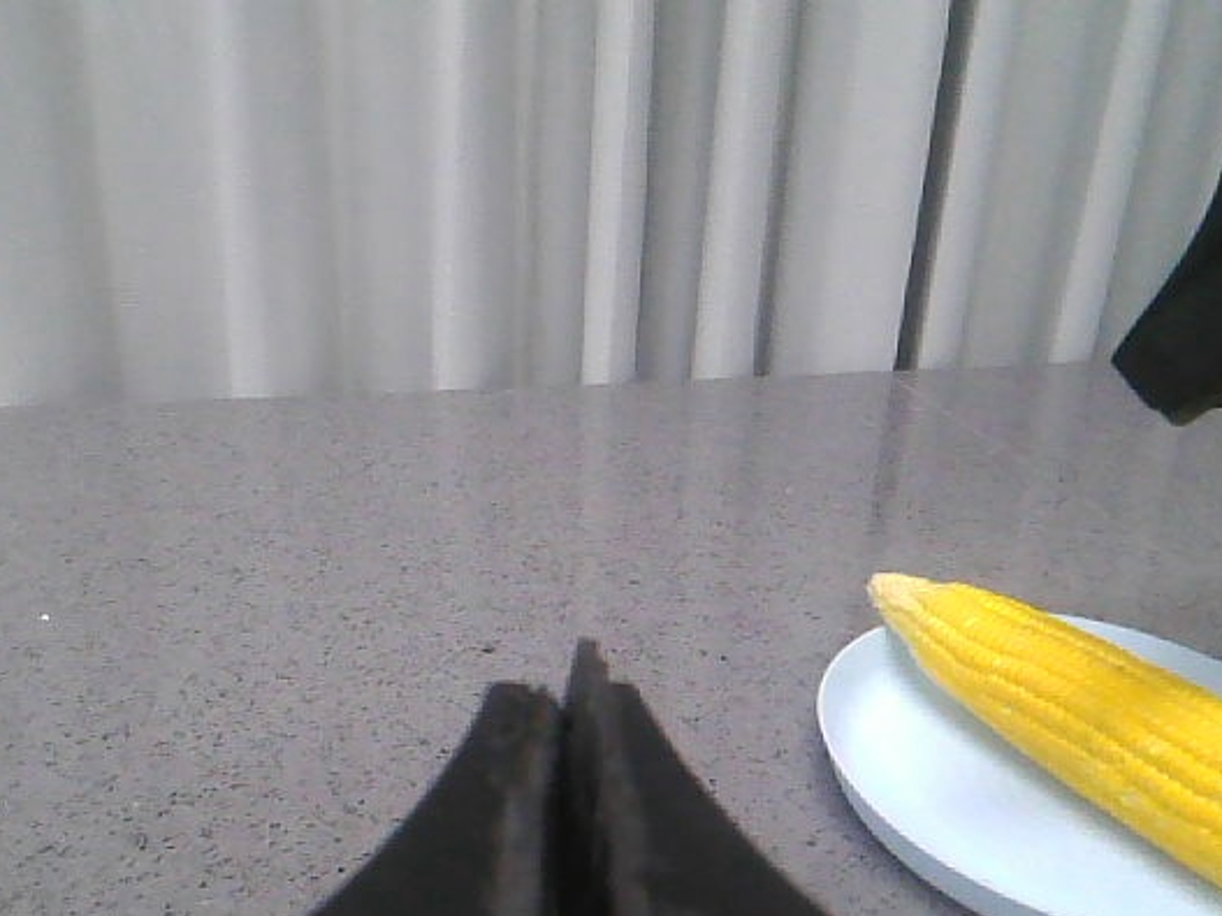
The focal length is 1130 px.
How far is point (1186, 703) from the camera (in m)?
0.363
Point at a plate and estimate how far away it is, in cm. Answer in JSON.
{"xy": [954, 801], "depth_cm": 38.6}
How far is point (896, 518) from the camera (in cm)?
60.1
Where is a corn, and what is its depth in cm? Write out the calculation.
Position in the image: (1172, 759)
Edge pixels: (1069, 784), (1134, 655)
Size in pixels = sqrt((1134 - 1069)^2 + (784 - 655)^2) = 144 px
Actual size: about 4.8 cm
Depth = focal length * actual size / size in pixels = 1130 * 4.8 / 144 = 37.7 cm
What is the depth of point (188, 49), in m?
0.669
